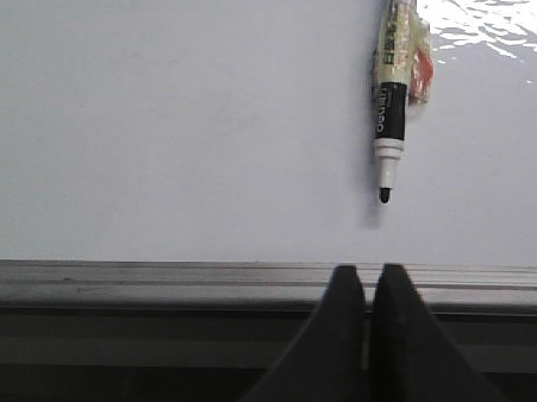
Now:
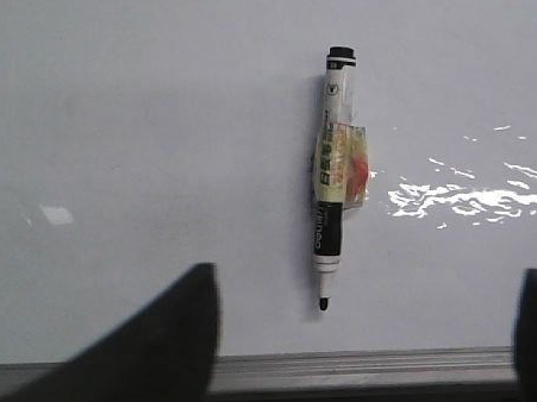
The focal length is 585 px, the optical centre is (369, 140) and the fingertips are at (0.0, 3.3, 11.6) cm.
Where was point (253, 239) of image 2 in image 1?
[308, 138]
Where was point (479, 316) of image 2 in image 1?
out of view
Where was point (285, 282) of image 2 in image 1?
[341, 184]
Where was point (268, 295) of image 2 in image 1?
[322, 197]
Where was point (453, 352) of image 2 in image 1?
[533, 271]
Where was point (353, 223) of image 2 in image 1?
[417, 124]
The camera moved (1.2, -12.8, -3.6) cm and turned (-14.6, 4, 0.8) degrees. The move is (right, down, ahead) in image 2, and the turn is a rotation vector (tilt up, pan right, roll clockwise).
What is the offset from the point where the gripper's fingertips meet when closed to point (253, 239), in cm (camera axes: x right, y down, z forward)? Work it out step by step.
Same point in image 1: (308, 138)
Lens distortion: small
With the camera's turn undone = (308, 138) rotated by (14.6, -4, -0.8) degrees = (262, -14)
Parallax in y = -14 - 239 = -253 px
Pixels from centre = -14 - 140 = -154 px
Depth = (focal length · move down - pixels from centre · move ahead) / parallax = (585 · (-12.8) - (-154) · (-3.6)) / (-253) = (-7488 - 554.4) / (-253) = -8042.4 / (-253) = 31.8 cm
Right of the camera = (x - centre x) · depth / focal length = (253 - 369) · 31.8 / 585 = -6.3 cm
Down from the camera = (y - centre y) · depth / focal length = (239 - 140) · 31.8 / 585 = 5.4 cm
Offset = (right, down, depth) - fingertips = (-6.3, 5.4, 31.8) - (0.0, 3.3, 11.6) = (-6.3, 2.1, 20.2) cm
Between the fingers? no
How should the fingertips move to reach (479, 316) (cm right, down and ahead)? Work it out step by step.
Same point in image 1: out of view, so can't triangulate
Estimated depth ≈ 32.6 cm
Right of the camera = (x - centre x) · depth / focal length = (479 - 369) · 32.6 / 585 = 6.1 cm
Down from the camera = (y - centre y) · depth / focal length = (316 - 140) · 32.6 / 585 = 9.8 cm
Offset = (right, down, depth) - fingertips = (6.1, 9.8, 32.6) - (0.0, 3.3, 11.6) = (6.1, 6.5, 21.0) cm
Between the fingers? no
